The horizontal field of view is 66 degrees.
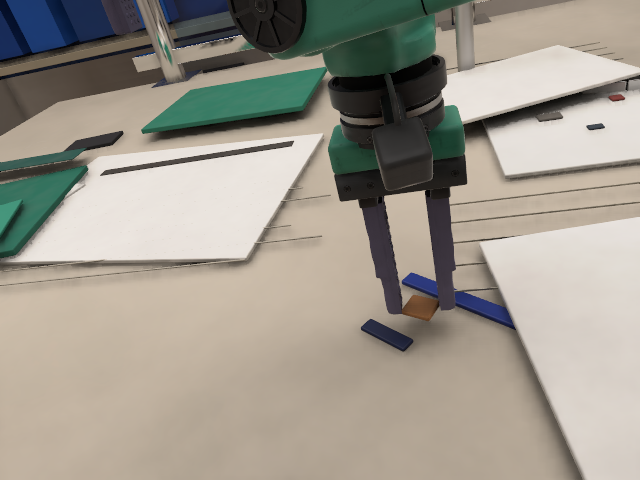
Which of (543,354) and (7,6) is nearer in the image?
(543,354)

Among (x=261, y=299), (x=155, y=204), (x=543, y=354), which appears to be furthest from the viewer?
(x=155, y=204)

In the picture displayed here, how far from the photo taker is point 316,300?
44.9 centimetres

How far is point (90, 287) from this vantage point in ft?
1.813

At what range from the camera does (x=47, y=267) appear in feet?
2.017

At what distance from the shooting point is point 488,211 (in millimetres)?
509

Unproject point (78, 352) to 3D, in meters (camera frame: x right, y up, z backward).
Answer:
(-0.226, -0.105, -0.460)

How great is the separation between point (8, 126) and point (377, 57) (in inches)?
130.13

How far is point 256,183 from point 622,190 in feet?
1.410

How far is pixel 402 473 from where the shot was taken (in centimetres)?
29.6

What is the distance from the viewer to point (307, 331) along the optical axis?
417mm

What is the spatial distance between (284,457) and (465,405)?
12.4cm

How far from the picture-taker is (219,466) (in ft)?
1.072

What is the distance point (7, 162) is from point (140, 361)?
0.759 m

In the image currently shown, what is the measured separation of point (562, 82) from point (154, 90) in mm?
1048

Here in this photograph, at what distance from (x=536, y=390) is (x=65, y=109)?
4.736ft

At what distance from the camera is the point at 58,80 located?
288.5 cm

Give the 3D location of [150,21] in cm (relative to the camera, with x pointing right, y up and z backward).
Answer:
(-45.0, 58.0, -130.2)

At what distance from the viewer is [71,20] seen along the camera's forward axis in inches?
75.71

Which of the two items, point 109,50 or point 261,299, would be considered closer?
point 261,299

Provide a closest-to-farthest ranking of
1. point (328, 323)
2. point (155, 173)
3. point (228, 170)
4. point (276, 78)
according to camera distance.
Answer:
1. point (328, 323)
2. point (228, 170)
3. point (155, 173)
4. point (276, 78)

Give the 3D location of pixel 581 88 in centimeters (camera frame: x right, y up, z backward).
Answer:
(34.6, 20.0, -64.9)
